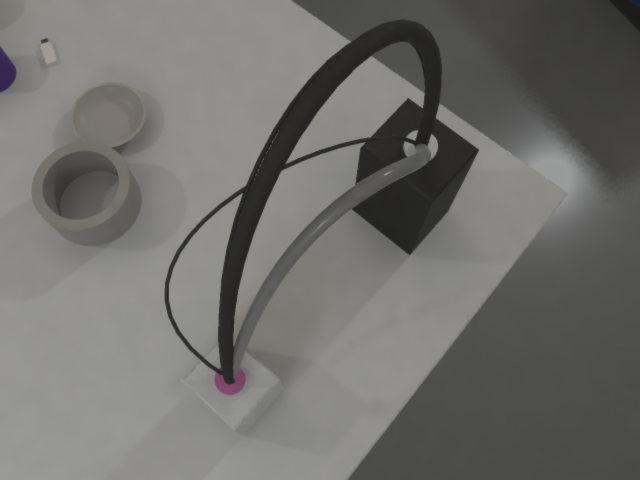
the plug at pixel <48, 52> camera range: 0.759m
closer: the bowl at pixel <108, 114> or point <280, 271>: Point <280, 271>
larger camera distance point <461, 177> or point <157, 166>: Point <157, 166>
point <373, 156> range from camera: 0.565m
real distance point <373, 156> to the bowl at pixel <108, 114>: 0.337m
